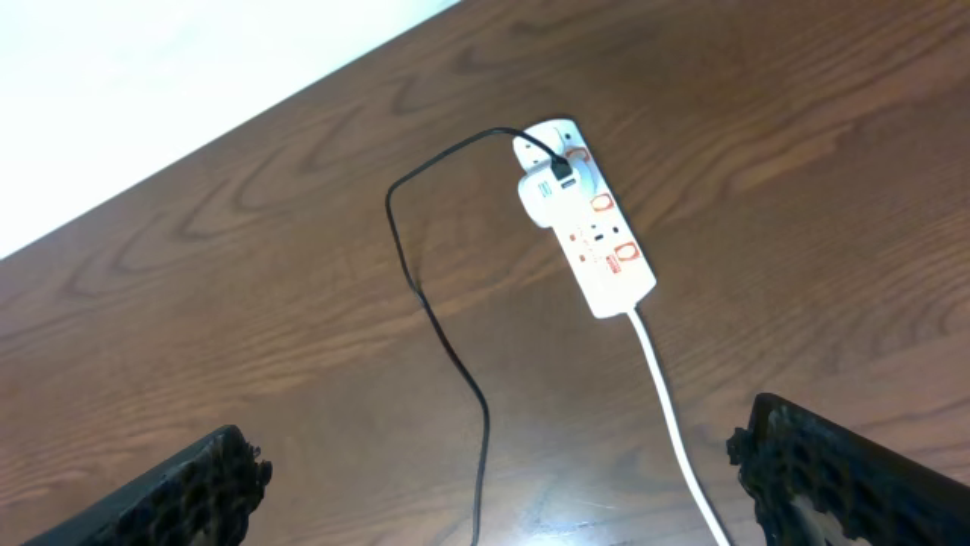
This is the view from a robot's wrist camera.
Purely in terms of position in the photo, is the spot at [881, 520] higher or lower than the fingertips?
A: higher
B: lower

B

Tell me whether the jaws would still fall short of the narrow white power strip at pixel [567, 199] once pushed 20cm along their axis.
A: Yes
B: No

A

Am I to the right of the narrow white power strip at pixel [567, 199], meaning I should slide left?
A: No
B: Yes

A

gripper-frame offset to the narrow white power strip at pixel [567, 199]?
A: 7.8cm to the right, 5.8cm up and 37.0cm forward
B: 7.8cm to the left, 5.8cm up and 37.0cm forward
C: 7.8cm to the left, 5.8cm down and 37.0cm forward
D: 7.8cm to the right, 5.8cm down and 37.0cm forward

D

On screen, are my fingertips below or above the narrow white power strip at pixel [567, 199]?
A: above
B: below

B

